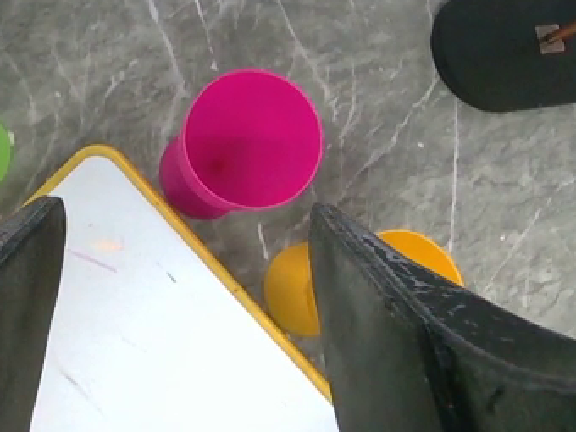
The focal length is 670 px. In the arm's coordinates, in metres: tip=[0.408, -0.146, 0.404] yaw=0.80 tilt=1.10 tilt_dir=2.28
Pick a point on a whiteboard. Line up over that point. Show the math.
Whiteboard: at (180, 420)
Where the gripper would land: (121, 251)
Offset right in the picture ≈ 0.042 m
Offset up in the picture ≈ -0.105 m
Picture right, in the arm's axes = (cos(yaw), sin(yaw)) = (cos(0.80), sin(0.80)) = (0.697, 0.717)
Picture up, in the arm's axes = (-sin(yaw), cos(yaw)) = (-0.717, 0.697)
Move = offset right × picture right + offset up × picture up = 0.042 × (0.697, 0.717) + (-0.105) × (-0.717, 0.697) = (0.105, -0.043) m
Goal = tip + move = (0.408, -0.146) + (0.105, -0.043) = (0.513, -0.189) m
Length of the move = √(0.105² + (-0.043)²) = 0.113 m
Lined up to begin with (within 0.02 m)? 0.113 ≥ 0.02, so no
